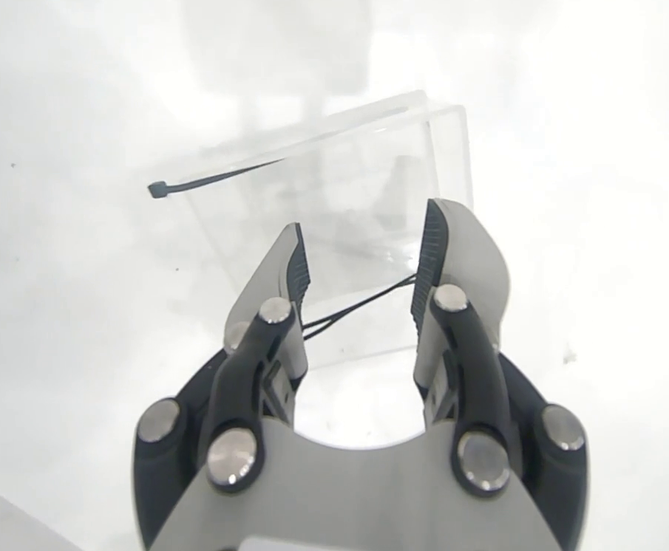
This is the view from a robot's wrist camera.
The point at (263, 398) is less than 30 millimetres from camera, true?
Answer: no
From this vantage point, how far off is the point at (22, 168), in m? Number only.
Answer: 0.147
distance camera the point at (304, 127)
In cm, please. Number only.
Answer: 13.2
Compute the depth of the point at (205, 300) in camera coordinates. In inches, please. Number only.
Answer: 7.2
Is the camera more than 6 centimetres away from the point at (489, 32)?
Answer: yes
